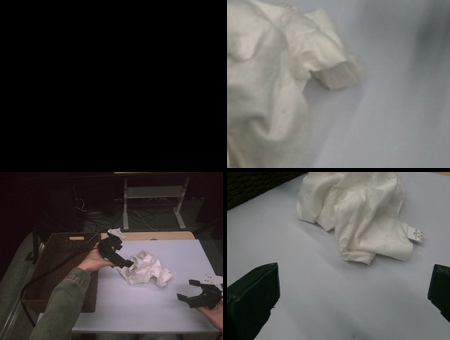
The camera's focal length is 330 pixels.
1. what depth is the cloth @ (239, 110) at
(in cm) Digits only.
20.6
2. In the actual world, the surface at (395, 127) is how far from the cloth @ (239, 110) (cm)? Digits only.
17.8
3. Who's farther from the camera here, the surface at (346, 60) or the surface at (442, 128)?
surface at (442, 128)
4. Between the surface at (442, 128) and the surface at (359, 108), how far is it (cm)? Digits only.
8.2
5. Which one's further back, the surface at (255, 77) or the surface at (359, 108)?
surface at (359, 108)
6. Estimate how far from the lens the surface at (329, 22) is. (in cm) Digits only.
36.2
